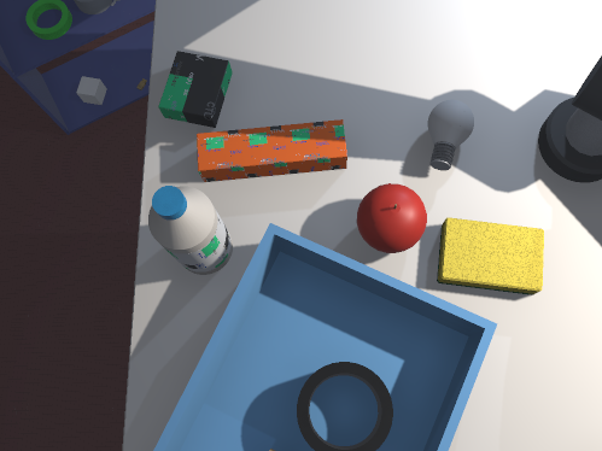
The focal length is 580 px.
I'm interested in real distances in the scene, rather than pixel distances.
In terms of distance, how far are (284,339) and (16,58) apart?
1.218 metres

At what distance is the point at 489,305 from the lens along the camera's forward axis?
66.0 cm

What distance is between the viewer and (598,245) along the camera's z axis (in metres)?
0.675

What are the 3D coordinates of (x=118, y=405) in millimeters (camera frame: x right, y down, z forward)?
(-485, 481, 1531)

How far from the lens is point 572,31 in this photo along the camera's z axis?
2.505 feet

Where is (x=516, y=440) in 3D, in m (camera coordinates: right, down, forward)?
(0.236, 0.235, 0.615)

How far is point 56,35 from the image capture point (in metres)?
1.492

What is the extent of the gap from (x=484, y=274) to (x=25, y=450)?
137.7 cm

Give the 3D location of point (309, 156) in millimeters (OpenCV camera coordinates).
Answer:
(10, -82, 687)

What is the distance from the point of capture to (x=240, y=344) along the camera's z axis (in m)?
0.658

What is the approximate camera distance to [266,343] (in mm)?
657

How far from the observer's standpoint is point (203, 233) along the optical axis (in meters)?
0.577

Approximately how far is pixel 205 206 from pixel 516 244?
0.353 m

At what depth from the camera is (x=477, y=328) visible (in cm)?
59.5

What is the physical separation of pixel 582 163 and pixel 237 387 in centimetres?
47.7

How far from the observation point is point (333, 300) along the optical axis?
66.8 cm
